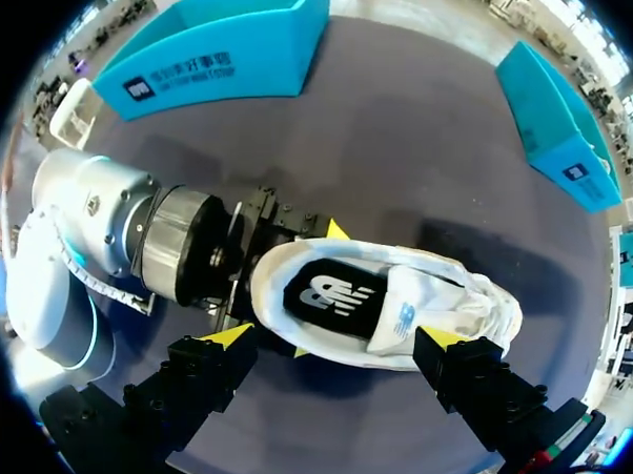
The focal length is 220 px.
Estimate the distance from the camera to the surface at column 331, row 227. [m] 0.189 meters
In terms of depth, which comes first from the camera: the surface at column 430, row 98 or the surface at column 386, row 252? the surface at column 386, row 252
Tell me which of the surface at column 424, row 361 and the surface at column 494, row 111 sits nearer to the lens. the surface at column 424, row 361
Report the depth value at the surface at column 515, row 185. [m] 0.238 meters
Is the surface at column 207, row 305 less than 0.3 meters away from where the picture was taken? yes
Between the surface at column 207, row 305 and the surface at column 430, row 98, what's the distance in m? 0.395 meters
